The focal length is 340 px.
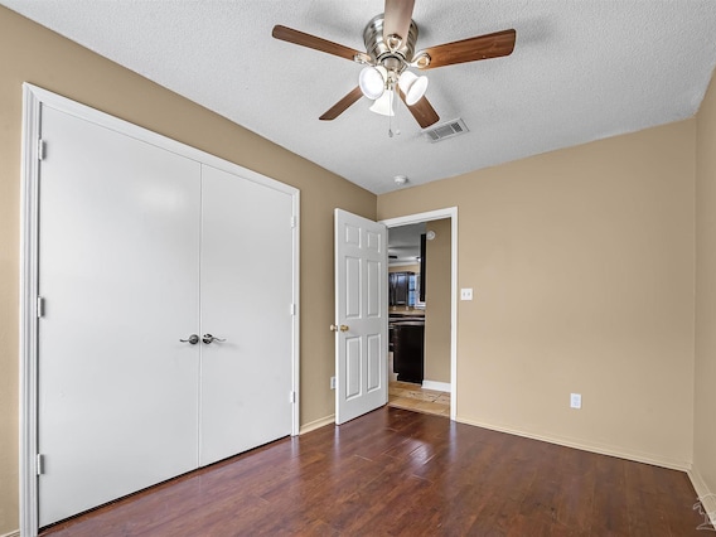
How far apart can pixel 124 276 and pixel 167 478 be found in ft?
4.30

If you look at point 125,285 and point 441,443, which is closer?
point 125,285

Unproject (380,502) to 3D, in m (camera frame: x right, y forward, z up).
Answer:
(0.13, 2.04, -1.38)

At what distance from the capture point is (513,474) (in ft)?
7.80

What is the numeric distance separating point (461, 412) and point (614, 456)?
1.22 m

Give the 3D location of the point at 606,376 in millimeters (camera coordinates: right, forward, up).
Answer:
(1969, 2709, -851)

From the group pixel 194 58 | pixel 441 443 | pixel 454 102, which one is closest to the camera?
pixel 194 58

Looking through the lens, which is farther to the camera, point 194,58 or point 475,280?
point 475,280

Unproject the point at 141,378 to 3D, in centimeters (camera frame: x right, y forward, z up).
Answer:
(-131, 210, -67)

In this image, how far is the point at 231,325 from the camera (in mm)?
2596

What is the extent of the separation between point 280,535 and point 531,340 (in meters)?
2.45

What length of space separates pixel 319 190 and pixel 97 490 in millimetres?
2716

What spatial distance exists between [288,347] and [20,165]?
205 cm

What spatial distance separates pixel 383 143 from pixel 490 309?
185cm

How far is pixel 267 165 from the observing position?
115 inches

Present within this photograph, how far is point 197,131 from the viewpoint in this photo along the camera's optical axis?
7.99 feet

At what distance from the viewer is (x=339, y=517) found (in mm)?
1898

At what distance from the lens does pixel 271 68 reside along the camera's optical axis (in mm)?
2002

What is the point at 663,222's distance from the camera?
253 cm

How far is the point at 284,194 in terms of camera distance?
3.03 meters

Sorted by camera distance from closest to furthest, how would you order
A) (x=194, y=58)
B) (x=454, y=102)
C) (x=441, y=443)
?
1. (x=194, y=58)
2. (x=454, y=102)
3. (x=441, y=443)

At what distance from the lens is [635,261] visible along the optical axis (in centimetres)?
263
